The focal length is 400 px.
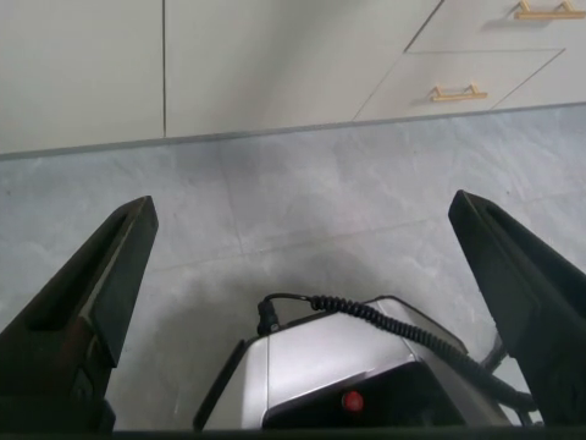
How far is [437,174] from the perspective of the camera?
3.482ft

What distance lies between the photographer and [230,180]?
88.0 cm

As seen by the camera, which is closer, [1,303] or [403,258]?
[1,303]

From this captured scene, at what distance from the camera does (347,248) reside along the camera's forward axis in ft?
2.990

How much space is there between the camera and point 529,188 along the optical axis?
3.748 feet

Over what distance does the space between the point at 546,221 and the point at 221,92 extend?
0.959m

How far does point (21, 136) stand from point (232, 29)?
38.2cm

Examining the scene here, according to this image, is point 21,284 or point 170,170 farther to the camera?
point 170,170

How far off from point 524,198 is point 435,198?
29.1cm

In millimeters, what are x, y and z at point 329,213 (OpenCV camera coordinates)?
(81, -16, 929)

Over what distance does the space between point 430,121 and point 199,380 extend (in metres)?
0.878

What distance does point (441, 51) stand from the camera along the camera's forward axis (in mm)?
731

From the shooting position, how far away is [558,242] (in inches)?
43.79

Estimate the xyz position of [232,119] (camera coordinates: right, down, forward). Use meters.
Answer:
(-0.115, -0.190, 0.752)

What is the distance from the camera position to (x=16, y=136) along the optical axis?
0.615m

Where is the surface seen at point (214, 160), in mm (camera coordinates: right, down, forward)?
(-176, -131, 880)

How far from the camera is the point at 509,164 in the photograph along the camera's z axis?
45.29 inches

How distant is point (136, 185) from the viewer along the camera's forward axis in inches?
31.89

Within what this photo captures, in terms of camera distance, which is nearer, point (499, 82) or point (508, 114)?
point (499, 82)

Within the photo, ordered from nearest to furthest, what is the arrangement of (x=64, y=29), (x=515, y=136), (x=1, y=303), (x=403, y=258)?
(x=64, y=29) → (x=1, y=303) → (x=403, y=258) → (x=515, y=136)

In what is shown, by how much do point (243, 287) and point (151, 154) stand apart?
34.2 cm

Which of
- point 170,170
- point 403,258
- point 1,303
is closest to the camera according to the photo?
point 1,303

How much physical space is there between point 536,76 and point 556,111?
0.452m
